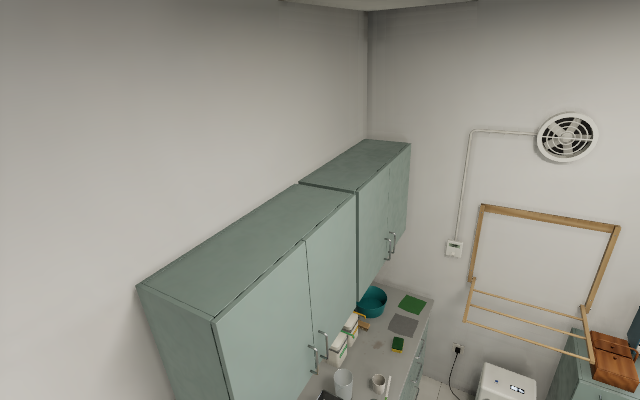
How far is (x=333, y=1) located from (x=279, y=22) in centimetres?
27.5

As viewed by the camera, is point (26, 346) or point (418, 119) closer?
point (26, 346)

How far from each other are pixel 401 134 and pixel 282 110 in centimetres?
100.6

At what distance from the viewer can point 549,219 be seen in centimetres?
189.8

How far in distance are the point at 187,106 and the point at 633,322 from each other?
100.16 inches

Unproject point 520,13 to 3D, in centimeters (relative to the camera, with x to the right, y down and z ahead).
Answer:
(97.2, -90.4, 161.4)

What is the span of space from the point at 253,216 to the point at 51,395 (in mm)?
747

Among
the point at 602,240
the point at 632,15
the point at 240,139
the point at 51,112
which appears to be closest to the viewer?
the point at 51,112

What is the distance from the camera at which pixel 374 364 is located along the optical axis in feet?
6.581

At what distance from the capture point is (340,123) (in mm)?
1896

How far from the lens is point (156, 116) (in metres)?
0.918

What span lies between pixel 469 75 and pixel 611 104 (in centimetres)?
65.6

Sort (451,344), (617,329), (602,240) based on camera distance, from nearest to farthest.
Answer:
(602,240) < (617,329) < (451,344)

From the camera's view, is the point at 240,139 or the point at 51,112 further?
the point at 240,139

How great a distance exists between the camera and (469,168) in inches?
79.43

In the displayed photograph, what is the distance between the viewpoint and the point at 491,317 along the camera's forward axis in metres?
2.341

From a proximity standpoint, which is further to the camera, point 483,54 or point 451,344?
point 451,344

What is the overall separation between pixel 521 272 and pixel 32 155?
2414mm

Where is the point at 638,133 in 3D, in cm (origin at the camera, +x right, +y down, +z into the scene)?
(150.4, -31.4, 157.3)

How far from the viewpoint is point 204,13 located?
994 millimetres

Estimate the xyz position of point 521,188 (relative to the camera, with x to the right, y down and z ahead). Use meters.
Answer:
(1.160, -0.066, 1.918)

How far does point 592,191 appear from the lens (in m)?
1.754

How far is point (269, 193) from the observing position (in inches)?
56.19
